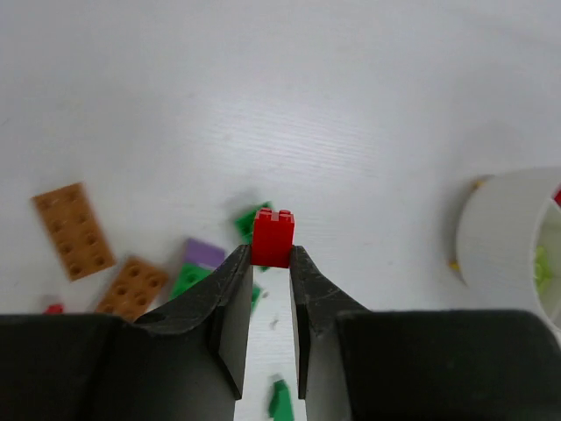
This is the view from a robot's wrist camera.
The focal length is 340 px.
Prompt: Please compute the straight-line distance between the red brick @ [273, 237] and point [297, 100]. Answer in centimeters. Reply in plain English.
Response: The red brick @ [273, 237] and point [297, 100] sit about 18.5 centimeters from each other.

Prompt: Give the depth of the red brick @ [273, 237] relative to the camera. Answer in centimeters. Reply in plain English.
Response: The z-distance from the camera to the red brick @ [273, 237] is 14.1 centimeters.

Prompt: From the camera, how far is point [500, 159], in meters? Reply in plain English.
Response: The z-distance from the camera to point [500, 159] is 0.374 meters.

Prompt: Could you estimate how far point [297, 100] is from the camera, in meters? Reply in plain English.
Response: Point [297, 100] has a depth from the camera of 0.291 meters.

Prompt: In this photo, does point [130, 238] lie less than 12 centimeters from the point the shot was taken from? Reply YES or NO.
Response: NO

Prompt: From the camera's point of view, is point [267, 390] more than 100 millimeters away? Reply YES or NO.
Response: YES

